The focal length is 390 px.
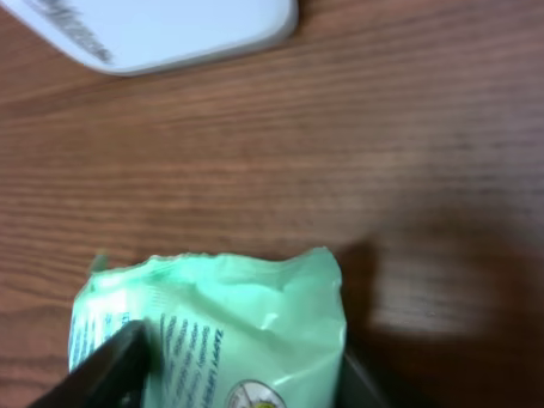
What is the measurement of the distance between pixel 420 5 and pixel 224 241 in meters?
0.086

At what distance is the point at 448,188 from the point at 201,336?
0.067 meters

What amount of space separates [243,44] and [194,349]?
9.4cm

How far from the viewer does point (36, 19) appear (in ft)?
0.376

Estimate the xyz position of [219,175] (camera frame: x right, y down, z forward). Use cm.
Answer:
(-1.7, -0.9, 12.5)

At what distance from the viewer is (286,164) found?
0.116 m

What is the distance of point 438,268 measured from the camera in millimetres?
96

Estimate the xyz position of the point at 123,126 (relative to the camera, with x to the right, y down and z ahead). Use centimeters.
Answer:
(-5.8, -3.0, 14.7)

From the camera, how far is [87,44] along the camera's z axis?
0.416 feet

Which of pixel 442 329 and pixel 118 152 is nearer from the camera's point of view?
pixel 442 329

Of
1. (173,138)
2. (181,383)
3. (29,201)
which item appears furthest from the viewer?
(29,201)

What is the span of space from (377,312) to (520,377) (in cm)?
3.0

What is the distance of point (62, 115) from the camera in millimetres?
164

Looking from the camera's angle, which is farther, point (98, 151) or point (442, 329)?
point (98, 151)

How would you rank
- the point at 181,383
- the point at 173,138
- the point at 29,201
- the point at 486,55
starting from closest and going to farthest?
the point at 181,383 → the point at 486,55 → the point at 173,138 → the point at 29,201

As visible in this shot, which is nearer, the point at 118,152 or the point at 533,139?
the point at 533,139

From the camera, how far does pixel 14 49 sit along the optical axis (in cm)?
19.0

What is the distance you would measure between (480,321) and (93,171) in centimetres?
13.7

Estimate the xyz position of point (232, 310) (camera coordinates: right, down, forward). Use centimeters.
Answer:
(-0.8, 2.2, 8.2)

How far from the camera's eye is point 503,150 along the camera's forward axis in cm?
9.4

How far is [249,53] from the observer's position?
0.419 feet

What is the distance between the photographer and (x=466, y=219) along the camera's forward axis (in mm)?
95
